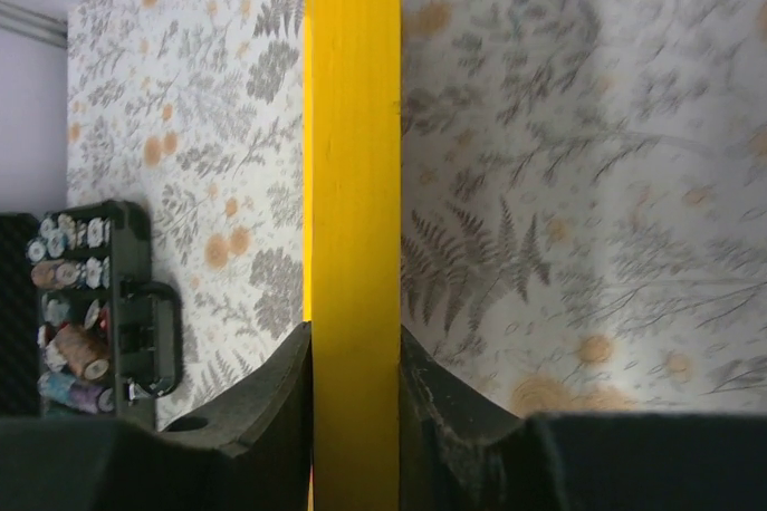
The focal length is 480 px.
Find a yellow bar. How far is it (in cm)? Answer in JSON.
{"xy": [356, 25], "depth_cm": 10.4}
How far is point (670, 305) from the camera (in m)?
0.284
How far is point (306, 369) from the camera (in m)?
0.110
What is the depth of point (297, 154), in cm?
46.0
